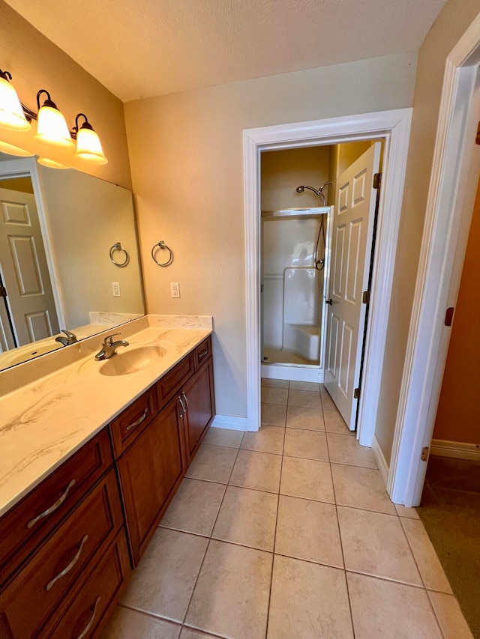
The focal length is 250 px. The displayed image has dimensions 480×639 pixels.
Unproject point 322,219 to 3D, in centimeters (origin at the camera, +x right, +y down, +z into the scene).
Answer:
(95, -116, 295)

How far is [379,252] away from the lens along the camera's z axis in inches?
61.7

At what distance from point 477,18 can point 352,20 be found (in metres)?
0.53

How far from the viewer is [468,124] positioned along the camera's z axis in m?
0.99

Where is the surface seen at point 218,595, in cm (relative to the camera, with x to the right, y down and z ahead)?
(-9, 114, 104)

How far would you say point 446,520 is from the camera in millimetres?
1316

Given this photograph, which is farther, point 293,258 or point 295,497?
point 293,258

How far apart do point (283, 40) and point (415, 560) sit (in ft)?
8.29

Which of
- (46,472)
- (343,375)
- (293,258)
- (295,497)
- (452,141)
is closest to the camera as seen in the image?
(46,472)

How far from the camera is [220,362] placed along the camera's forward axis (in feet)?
6.43

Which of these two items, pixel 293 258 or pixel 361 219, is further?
pixel 293 258

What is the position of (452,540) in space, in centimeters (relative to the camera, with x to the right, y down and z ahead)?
(102, 107, 122)

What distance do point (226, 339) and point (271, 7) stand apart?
171 centimetres

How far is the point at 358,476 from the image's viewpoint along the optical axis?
62.4 inches

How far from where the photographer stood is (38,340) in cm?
119

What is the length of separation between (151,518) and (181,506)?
1.06ft

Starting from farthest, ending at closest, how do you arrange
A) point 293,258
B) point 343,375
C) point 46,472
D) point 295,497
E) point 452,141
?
point 293,258 > point 343,375 > point 295,497 > point 452,141 > point 46,472

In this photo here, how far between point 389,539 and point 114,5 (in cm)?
269

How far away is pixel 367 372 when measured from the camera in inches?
68.1

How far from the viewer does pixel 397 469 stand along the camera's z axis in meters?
1.38

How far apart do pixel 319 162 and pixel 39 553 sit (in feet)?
11.5

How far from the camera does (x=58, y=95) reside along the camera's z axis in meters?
1.28

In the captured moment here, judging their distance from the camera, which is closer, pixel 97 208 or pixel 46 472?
pixel 46 472
